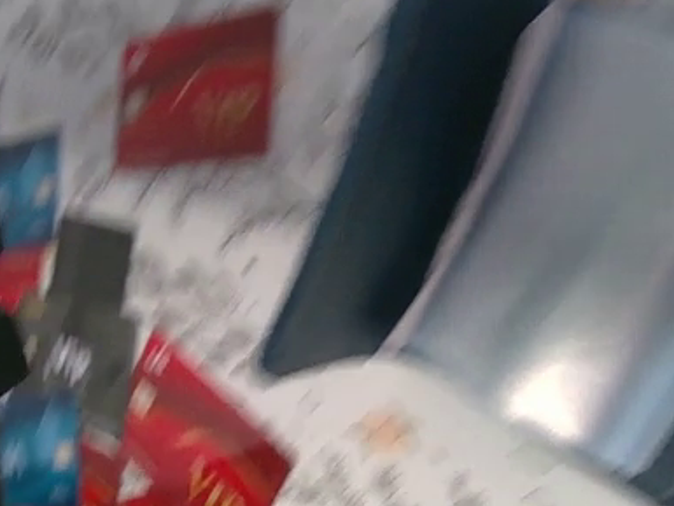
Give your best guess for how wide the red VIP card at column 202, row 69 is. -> 5.1 cm.
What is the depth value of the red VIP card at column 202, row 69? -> 28.0 cm.
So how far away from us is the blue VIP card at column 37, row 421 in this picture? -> 34.5 cm.
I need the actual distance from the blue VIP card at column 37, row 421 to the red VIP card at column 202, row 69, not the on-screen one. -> 17.1 cm.
